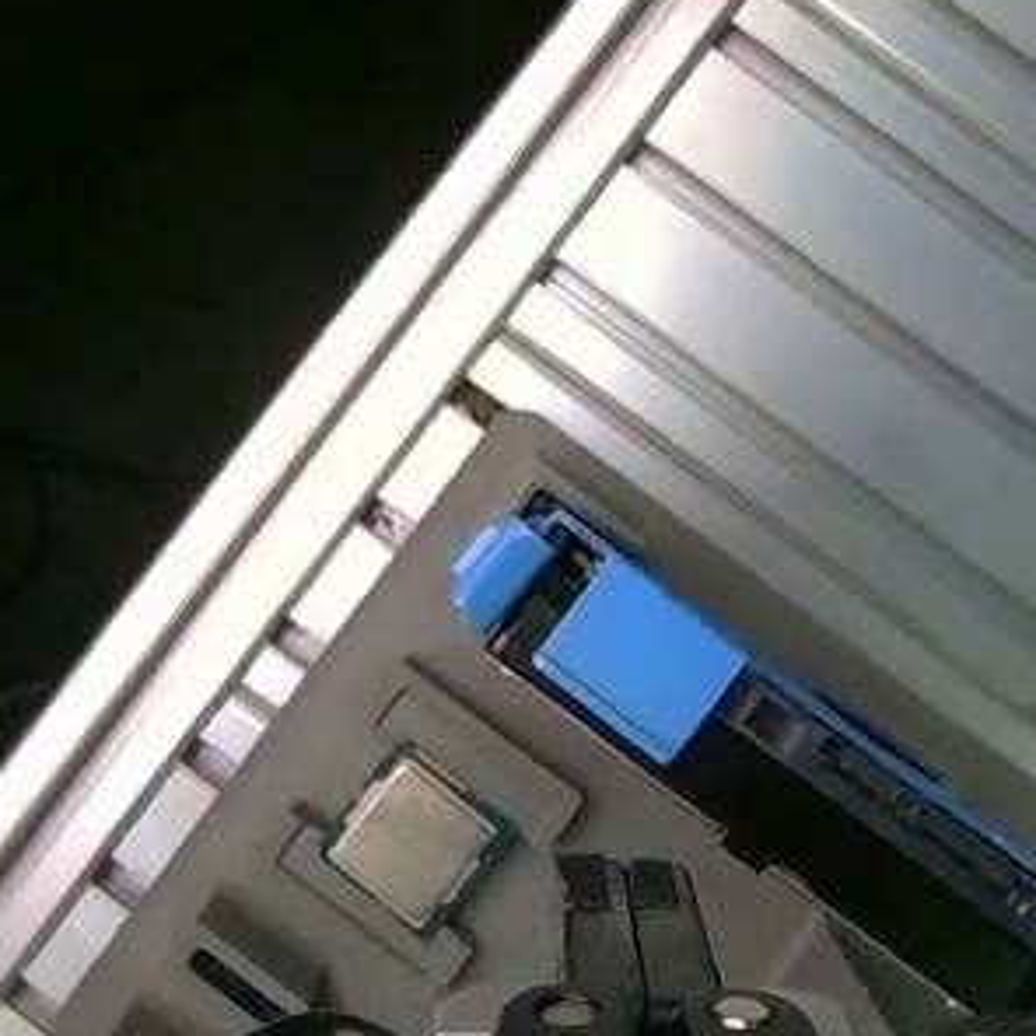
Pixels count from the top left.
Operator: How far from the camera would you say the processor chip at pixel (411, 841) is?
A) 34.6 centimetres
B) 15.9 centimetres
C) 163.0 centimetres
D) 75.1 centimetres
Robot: A
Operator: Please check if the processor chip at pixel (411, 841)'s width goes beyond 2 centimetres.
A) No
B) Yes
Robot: B
